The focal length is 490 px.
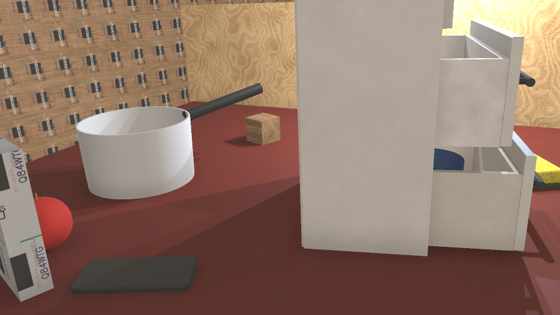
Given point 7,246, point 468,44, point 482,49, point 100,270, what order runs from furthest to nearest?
point 468,44 > point 482,49 > point 100,270 > point 7,246

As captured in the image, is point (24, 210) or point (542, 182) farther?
point (542, 182)

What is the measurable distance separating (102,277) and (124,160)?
0.857ft

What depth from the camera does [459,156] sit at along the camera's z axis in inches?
26.01

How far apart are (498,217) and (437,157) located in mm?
130

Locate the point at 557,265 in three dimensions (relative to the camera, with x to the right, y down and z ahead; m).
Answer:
(0.335, 0.131, 0.587)

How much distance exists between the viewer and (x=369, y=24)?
54.0cm

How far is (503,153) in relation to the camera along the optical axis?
647mm

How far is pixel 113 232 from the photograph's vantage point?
0.719m

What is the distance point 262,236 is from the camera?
27.06 inches

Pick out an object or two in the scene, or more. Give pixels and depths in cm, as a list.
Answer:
- phone [136, 275]: 59.2 cm
- pot [144, 152]: 80.9 cm
- cube [262, 129]: 107.1 cm

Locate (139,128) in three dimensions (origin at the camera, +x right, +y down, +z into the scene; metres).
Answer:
(-0.285, -0.059, 0.986)

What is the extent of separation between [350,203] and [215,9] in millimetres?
963

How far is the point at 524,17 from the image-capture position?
107.0 cm

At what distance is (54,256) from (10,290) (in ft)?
0.262

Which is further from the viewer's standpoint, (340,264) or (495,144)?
(340,264)

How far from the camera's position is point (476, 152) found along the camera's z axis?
2.662ft

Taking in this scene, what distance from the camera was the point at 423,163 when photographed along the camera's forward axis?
0.581m
